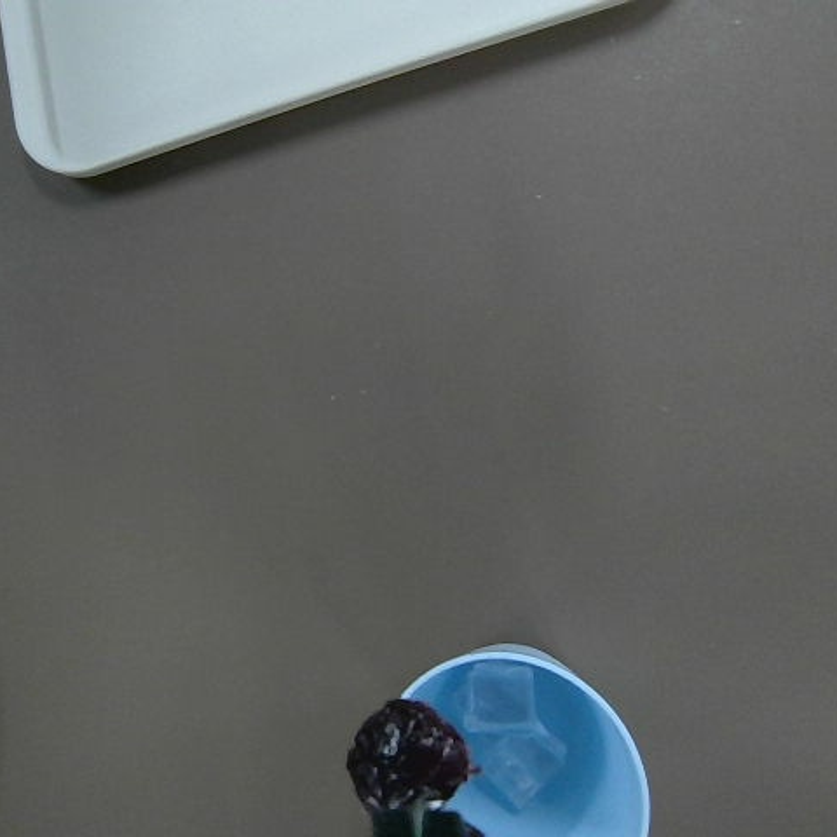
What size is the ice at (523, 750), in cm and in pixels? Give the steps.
Real size: about 3.1 cm
Opposite edges: (488, 792), (544, 727)
Size in pixels = sqrt((544 - 488)^2 + (792 - 727)^2) = 86 px
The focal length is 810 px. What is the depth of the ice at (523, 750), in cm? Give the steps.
Distance = focal length * real size / size in pixels = 810 * 3.1 / 86 = 29.2 cm
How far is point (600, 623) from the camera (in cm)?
30.3
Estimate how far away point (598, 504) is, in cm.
30.8
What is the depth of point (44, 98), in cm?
38.4
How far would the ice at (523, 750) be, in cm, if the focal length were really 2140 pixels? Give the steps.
Distance = focal length * real size / size in pixels = 2140 * 3.1 / 86 = 77.1 cm
